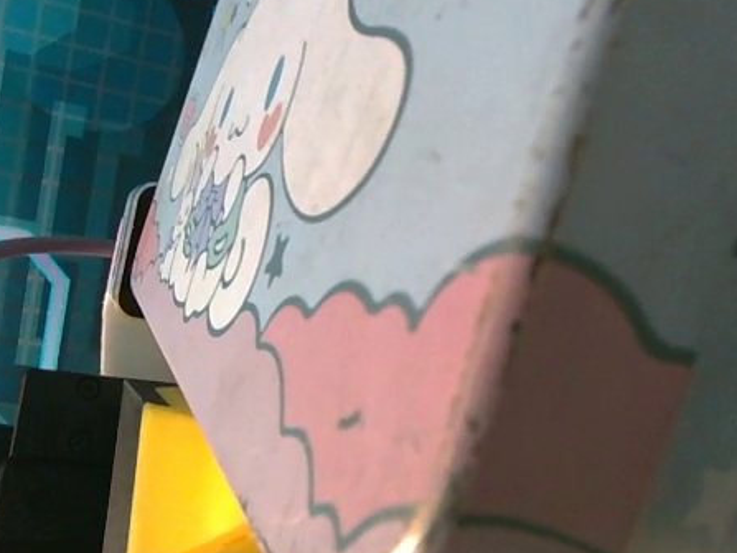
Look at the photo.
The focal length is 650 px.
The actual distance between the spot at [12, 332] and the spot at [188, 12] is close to 408 millimeters.
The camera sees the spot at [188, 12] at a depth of 723 millimeters.
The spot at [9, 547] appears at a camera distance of 167 millimeters.
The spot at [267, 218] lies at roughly 88 millimeters from the camera.
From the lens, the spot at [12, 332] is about 722 millimeters away.
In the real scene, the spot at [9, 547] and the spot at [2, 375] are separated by 644 millimeters, point to point.
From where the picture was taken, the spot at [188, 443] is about 131 millimeters away.
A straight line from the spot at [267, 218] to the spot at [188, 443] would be 64 millimeters long.
